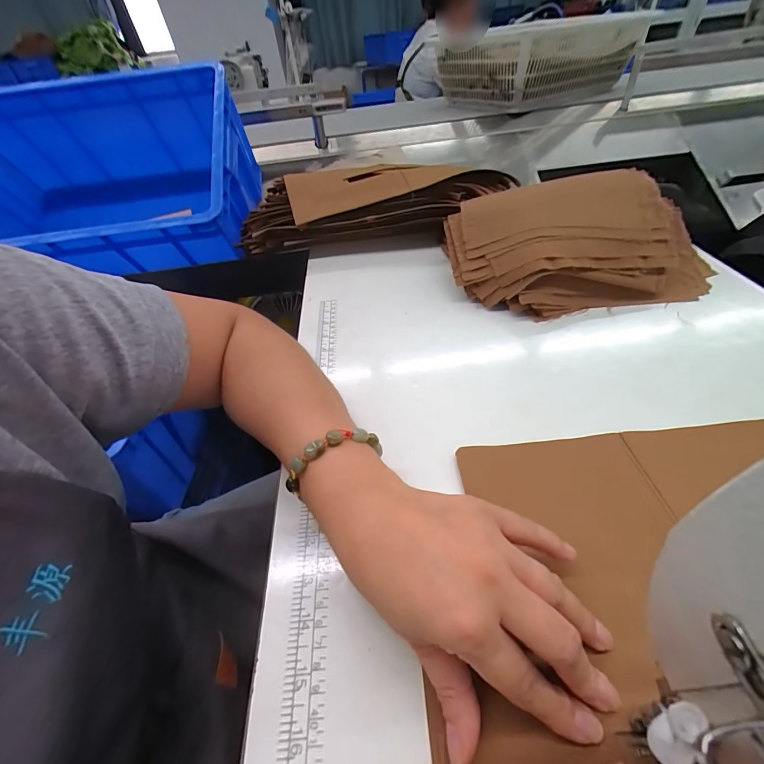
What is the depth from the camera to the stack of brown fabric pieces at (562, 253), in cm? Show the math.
Edge pixels: (449, 261), (687, 230)
Real size across the view ≈ 29.3 cm
Apparent size = √((687 - 449)² + (261 - 230)²) = 240 px
Focal length ≈ 350 px
Distance = focal length · real size / apparent size = 350 · 29.3 / 240 = 42.7 cm
